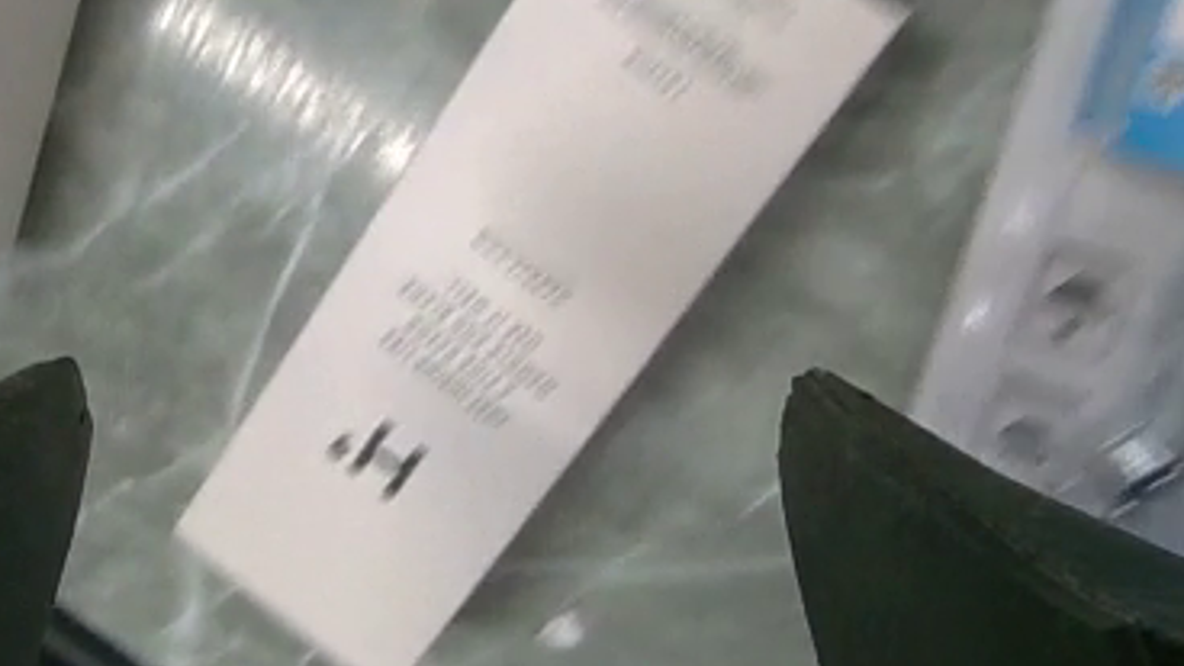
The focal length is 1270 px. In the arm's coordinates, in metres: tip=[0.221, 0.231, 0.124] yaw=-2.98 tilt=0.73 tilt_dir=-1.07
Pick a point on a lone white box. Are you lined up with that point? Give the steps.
Lone white box: at (542, 265)
Spot straight below the gripper: (575, 261)
Error right in the picture ≈ -0.006 m
Error up in the picture ≈ -0.001 m
Picture right, in the arm's axes = (cos(yaw), sin(yaw)) = (cos(-2.98), sin(-2.98)) = (-0.987, -0.161)
Picture up, in the arm's axes = (-sin(yaw), cos(yaw)) = (0.161, -0.987)
Move = error right × picture right + error up × picture up = -0.006 × (-0.987, -0.161) + (-0.001) × (0.161, -0.987) = (0.006, 0.002) m
Target = tip + move = (0.221, 0.231) + (0.006, 0.002) = (0.227, 0.233) m
Length of the move = √(0.006² + 0.002²) = 0.006 m
Lined up (within 0.02 m)? 0.006 < 0.02, so yes
